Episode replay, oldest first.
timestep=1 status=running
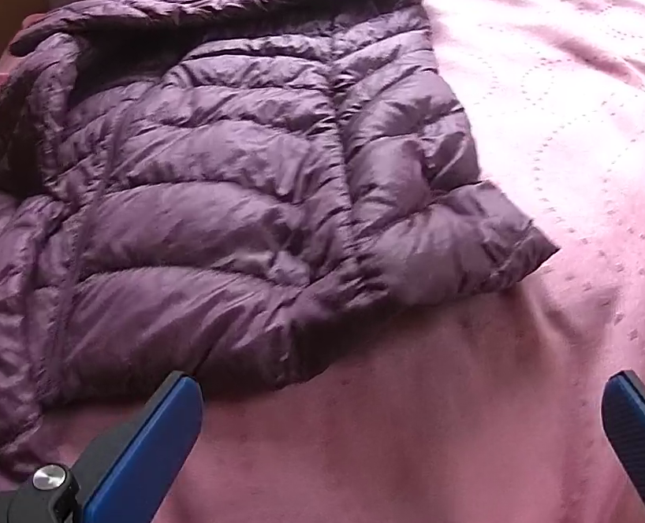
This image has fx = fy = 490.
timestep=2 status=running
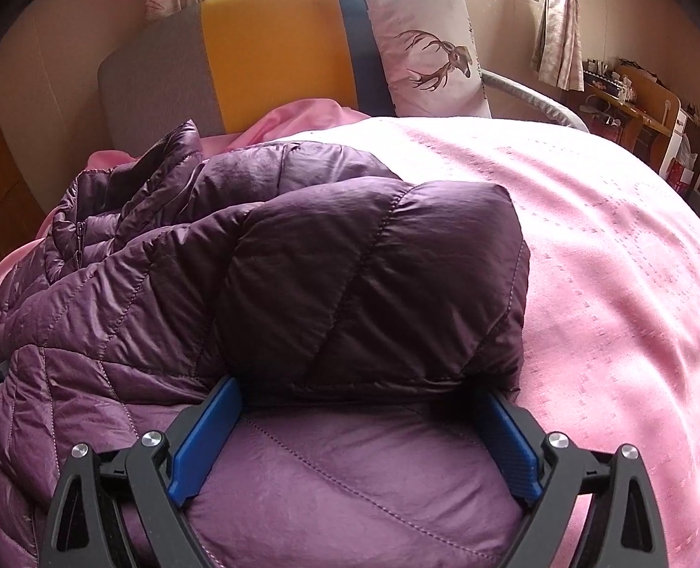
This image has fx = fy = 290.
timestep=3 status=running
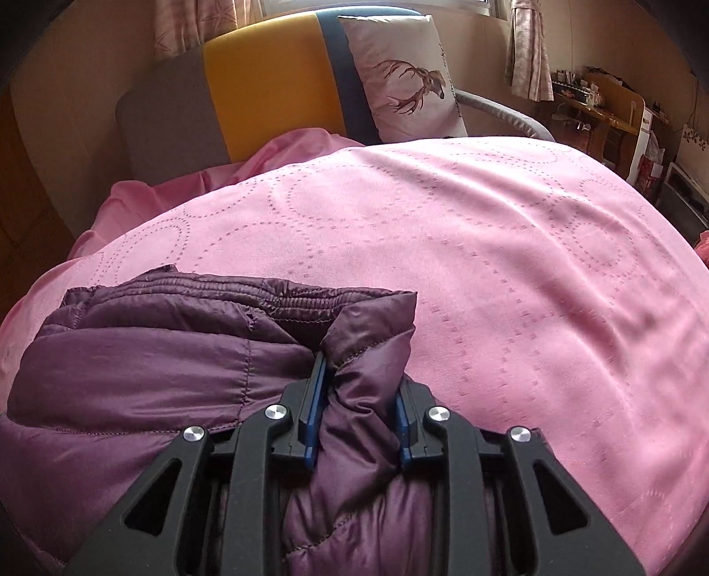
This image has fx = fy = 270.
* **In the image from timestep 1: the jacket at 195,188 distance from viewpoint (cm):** 24.7
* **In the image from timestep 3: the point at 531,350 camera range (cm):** 12.8
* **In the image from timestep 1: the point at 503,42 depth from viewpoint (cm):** 36.2
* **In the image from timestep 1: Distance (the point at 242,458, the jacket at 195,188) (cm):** 13.5
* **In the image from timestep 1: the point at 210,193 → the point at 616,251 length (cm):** 20.6
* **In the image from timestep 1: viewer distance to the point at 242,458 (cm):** 19.0
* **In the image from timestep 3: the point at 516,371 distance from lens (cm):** 12.2
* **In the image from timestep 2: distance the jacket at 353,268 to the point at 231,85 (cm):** 85.5
